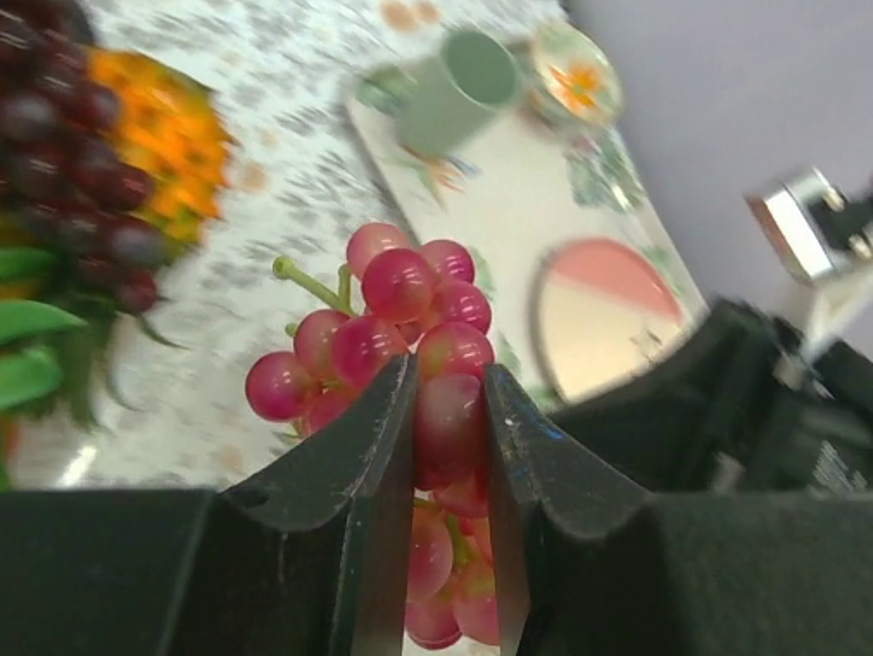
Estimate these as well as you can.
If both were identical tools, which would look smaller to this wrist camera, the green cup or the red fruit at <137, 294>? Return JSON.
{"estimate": "the green cup"}
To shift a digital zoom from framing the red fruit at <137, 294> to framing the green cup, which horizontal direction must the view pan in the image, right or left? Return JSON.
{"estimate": "right"}
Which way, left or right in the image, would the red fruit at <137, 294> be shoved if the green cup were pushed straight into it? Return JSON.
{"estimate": "left"}
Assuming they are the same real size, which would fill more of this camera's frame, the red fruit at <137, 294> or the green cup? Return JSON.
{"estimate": "the red fruit"}
